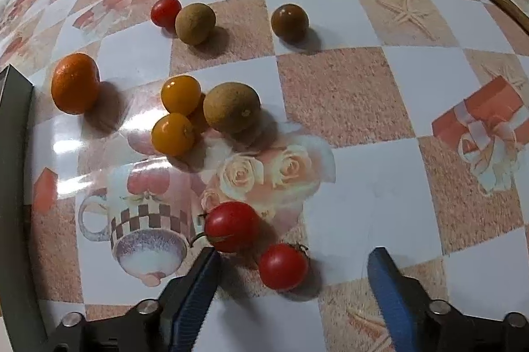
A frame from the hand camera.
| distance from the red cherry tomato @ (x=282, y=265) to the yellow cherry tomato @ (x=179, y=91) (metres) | 0.096 |
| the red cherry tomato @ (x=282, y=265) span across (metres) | 0.020 |
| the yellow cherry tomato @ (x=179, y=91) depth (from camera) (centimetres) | 12.6 |
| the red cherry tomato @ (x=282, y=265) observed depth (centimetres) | 10.7 |
